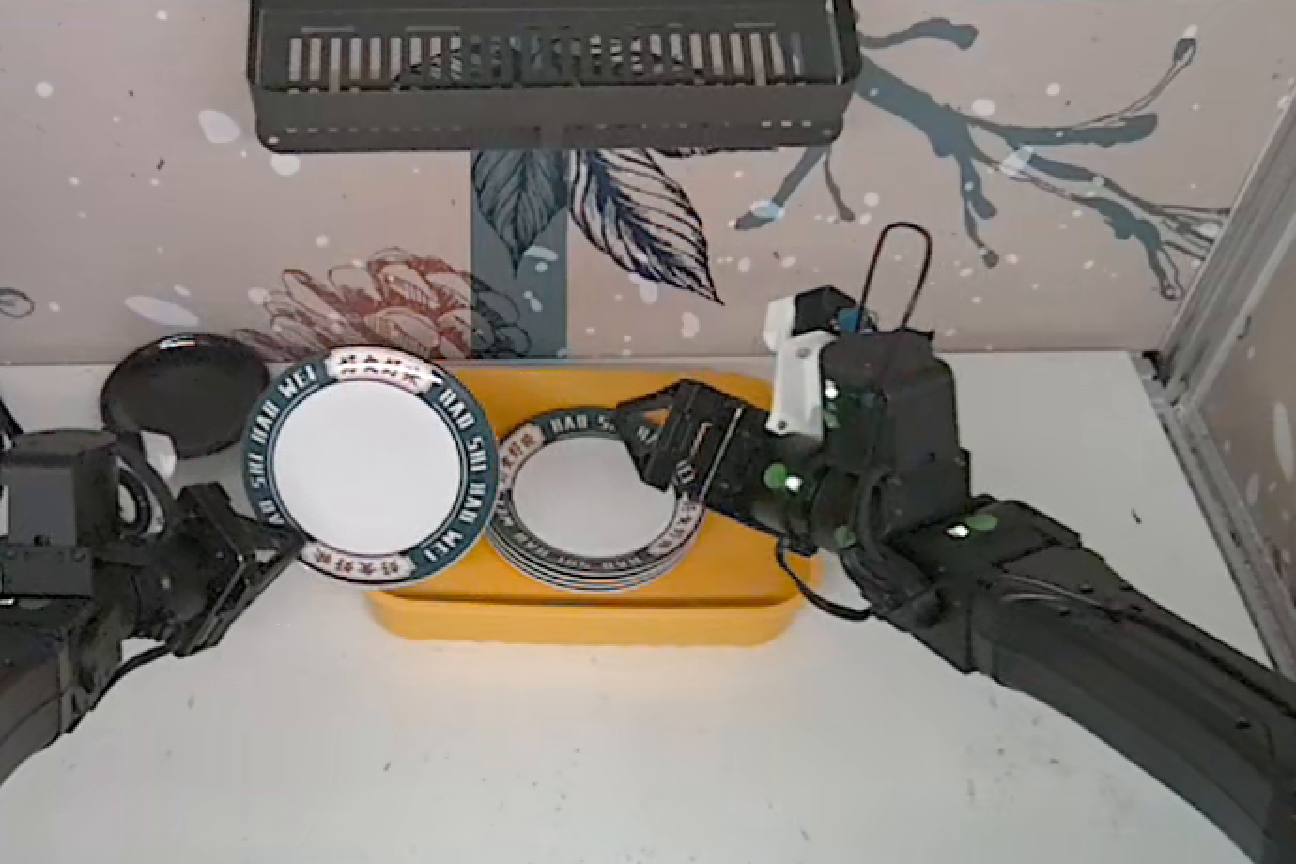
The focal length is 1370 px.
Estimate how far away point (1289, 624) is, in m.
1.11
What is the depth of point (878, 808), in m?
0.96
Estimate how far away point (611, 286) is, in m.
1.21
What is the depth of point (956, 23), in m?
1.02
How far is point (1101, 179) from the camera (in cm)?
112.5
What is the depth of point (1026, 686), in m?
0.62
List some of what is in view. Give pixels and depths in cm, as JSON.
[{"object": "black hanging basket", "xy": [432, 61], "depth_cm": 106.7}]
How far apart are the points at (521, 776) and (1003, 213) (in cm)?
62.9
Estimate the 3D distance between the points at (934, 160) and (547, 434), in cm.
38.4
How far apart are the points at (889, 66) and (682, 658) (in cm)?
48.1
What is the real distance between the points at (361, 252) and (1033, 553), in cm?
68.6
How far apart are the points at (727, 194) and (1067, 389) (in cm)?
36.2
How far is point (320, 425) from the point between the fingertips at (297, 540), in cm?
9.0
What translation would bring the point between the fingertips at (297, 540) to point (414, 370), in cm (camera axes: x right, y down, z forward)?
7.6, -11.9, 5.8
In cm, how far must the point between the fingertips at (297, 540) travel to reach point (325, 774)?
18.0
